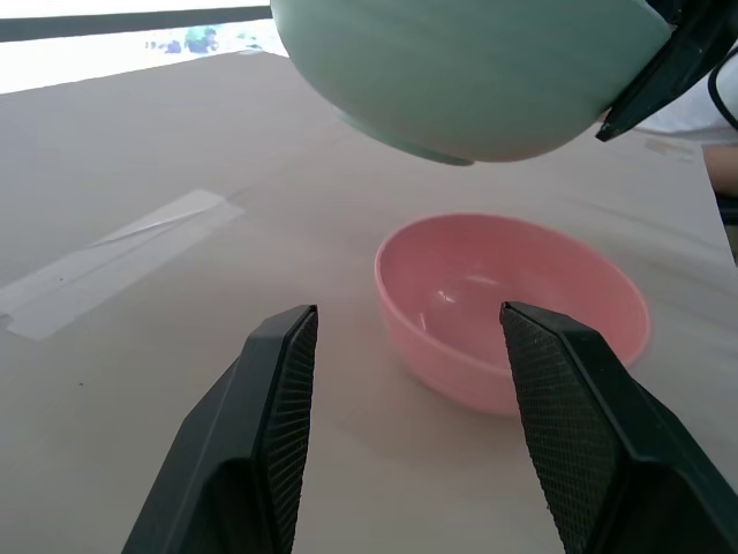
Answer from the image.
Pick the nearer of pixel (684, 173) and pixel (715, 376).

Pixel (715, 376)

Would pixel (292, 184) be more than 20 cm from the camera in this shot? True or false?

True

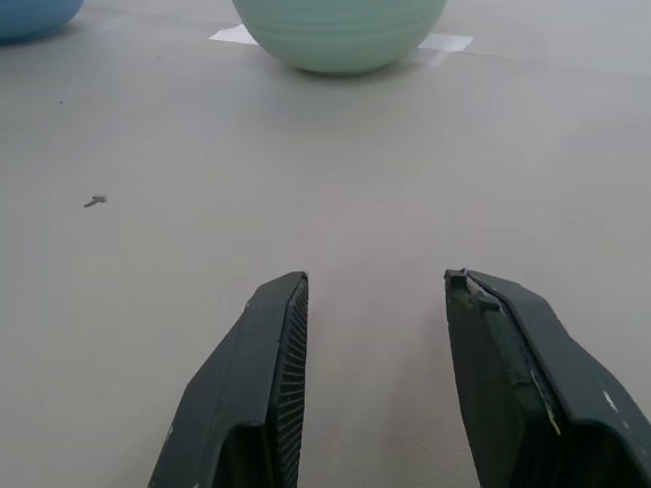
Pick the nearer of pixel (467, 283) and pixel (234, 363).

Pixel (234, 363)

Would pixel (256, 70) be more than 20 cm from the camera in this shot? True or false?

True

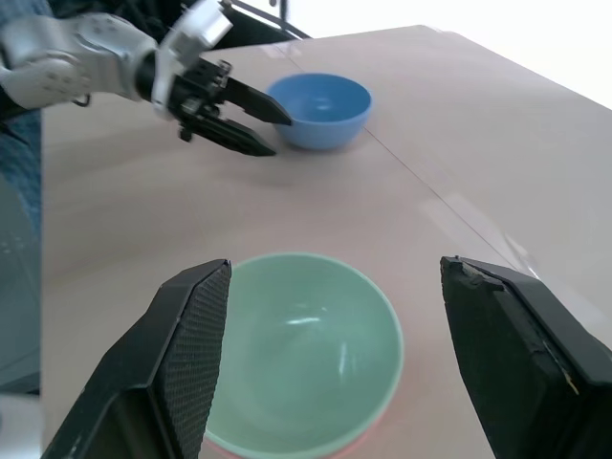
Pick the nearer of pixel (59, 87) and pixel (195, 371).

Pixel (195, 371)

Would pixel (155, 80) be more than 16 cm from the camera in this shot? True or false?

True

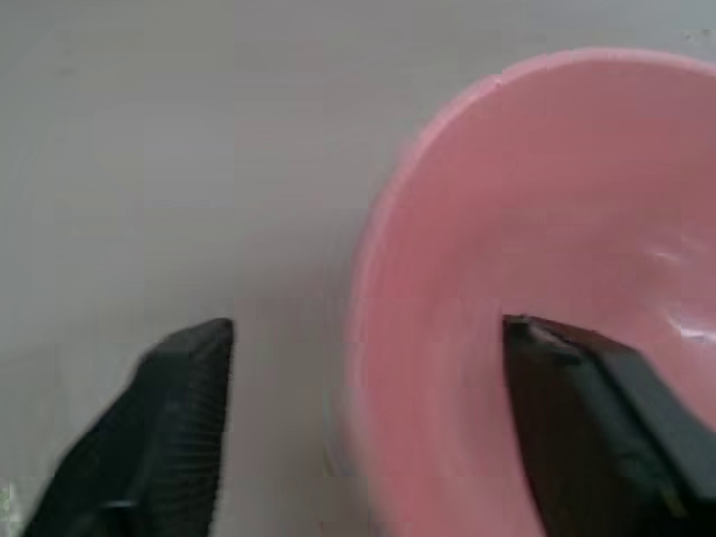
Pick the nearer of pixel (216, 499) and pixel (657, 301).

Pixel (216, 499)

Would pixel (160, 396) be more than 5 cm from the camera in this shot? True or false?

True

